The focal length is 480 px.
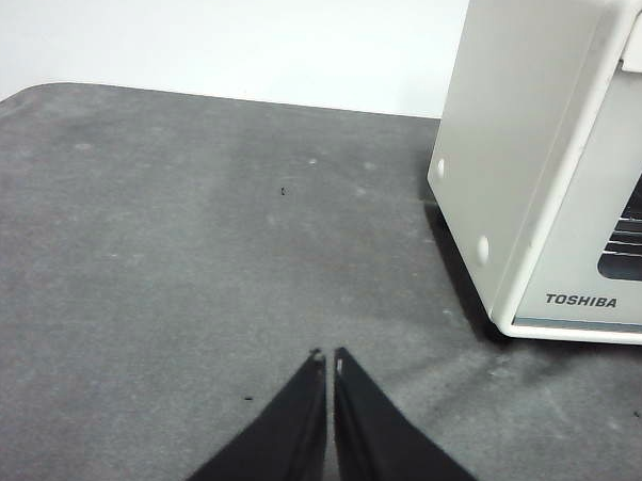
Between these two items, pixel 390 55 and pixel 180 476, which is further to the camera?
pixel 390 55

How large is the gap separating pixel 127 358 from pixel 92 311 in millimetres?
48

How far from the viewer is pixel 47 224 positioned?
1.234 feet

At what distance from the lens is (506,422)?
10.06 inches

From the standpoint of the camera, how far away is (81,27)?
630mm

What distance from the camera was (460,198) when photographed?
354mm

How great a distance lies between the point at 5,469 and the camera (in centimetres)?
21.1

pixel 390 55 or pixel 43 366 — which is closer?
pixel 43 366

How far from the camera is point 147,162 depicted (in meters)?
0.484

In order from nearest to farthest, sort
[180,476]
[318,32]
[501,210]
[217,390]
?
[180,476]
[217,390]
[501,210]
[318,32]

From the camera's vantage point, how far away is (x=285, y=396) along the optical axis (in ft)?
0.308

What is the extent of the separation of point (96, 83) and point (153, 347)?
0.521 m

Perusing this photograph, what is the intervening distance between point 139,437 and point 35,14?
607 mm

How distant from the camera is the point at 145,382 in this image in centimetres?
25.8

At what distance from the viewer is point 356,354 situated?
289 mm

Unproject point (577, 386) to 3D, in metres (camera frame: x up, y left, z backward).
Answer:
(-0.086, -0.151, -0.283)

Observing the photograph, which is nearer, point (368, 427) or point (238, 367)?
point (368, 427)

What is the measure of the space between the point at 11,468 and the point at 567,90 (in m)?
0.298

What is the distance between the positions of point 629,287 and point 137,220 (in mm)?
344

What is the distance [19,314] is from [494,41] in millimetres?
337

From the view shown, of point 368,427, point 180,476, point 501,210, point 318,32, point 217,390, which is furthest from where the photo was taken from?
point 318,32

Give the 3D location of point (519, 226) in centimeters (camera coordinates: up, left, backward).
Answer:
(0.7, -10.6, -25.6)

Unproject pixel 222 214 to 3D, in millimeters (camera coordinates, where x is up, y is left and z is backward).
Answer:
(22, 84, -412)
